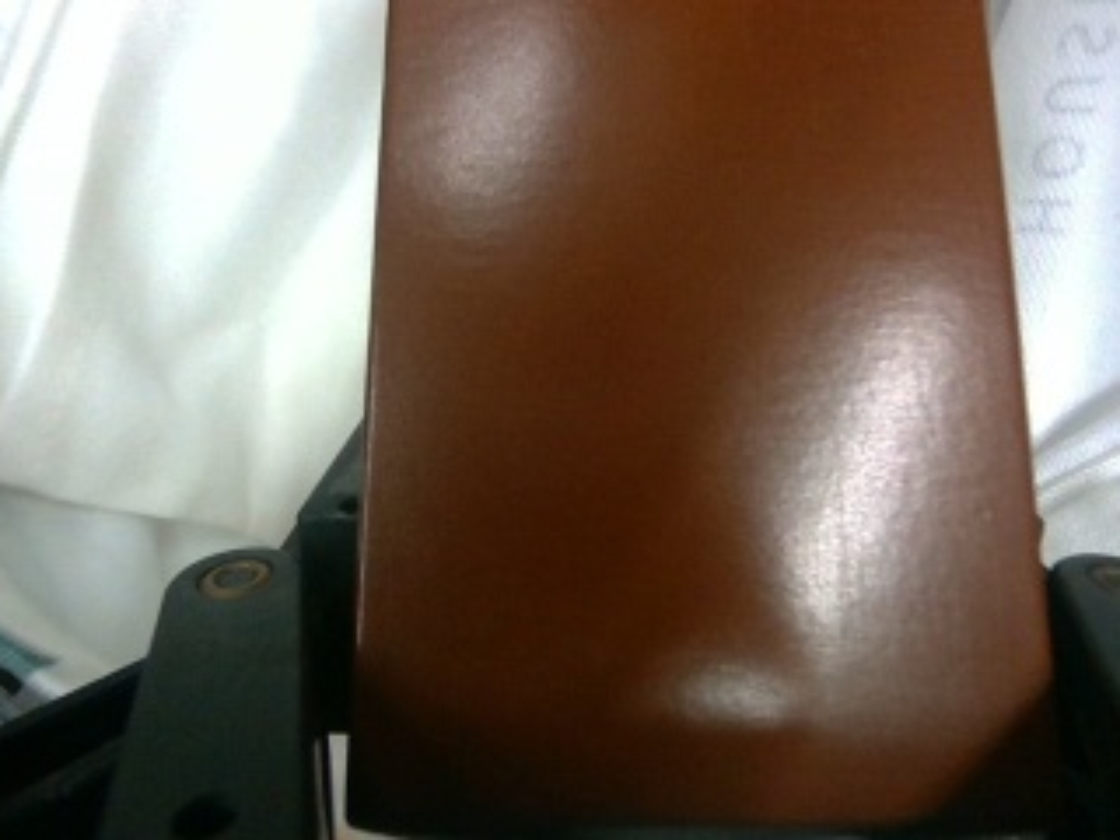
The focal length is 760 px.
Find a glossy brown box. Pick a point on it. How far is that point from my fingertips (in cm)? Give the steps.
Where the fingertips would meet: at (628, 471), depth: about 11.4 cm
Glossy brown box: at (705, 624), depth: about 6.9 cm
Forward = object depth - fingertip depth = 6.9 - 11.4 = -4.5 cm
Right of the fingertips: about 0.3 cm
Down from the fingertips: about 1.1 cm
Straight-line distance = sqrt(forward^2 + right^2 + down^2) = sqrt((-4.5)^2 + 0.3^2 + 1.1^2) = 4.6 cm
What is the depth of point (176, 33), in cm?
18.5
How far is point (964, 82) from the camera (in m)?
0.077
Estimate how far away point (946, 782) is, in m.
0.066
